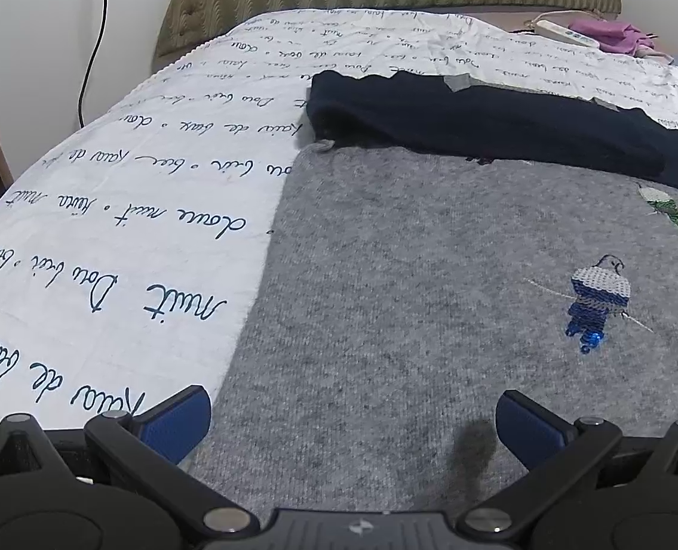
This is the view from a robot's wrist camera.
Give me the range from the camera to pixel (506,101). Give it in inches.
14.3 in.

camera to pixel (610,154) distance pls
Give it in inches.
12.4 in.

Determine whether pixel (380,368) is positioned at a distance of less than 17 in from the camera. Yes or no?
Yes.

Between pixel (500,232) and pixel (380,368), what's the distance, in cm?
12.1 cm.

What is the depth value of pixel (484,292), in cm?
21.4 cm.

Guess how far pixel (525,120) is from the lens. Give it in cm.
33.6 cm.

